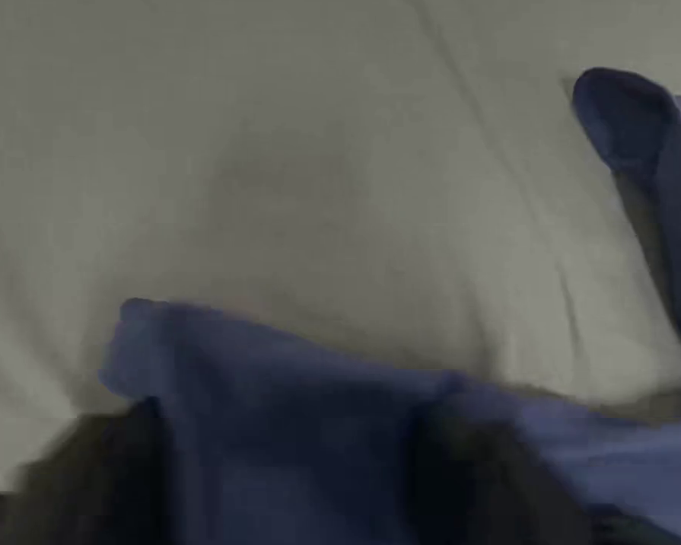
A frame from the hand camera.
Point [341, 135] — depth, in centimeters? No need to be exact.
15 cm

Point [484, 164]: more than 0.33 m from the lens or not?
no

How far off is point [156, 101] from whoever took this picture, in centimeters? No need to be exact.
15 cm

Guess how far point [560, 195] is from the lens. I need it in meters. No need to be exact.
0.15 m

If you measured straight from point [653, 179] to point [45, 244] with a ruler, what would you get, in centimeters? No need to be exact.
25 cm

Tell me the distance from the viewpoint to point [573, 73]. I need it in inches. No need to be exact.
7 in

